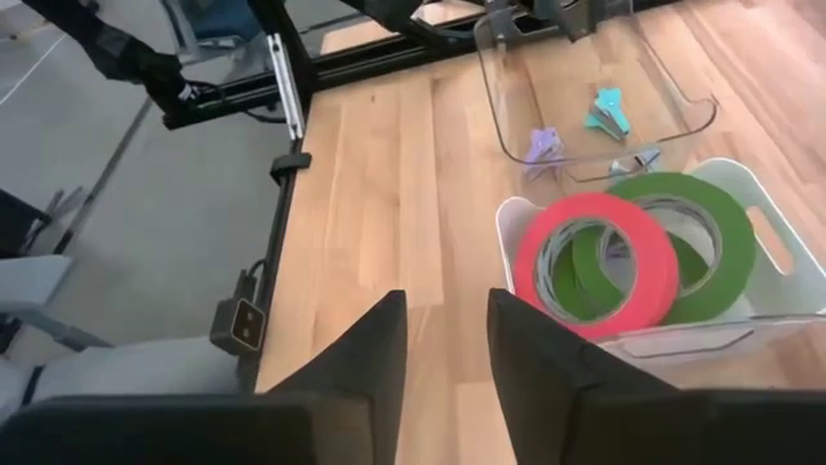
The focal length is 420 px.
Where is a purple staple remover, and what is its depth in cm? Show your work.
Location: (546, 142)
Opposite edges: (540, 174), (550, 128)
Apparent size = sqrt((550 - 540)^2 + (174 - 128)^2) = 47 px
Actual size ≈ 5.2 cm
Depth = focal length * actual size / apparent size = 420 * 5.2 / 47 = 46.5 cm
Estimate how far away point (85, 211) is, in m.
2.27
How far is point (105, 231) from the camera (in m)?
2.11
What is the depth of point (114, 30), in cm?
62.6
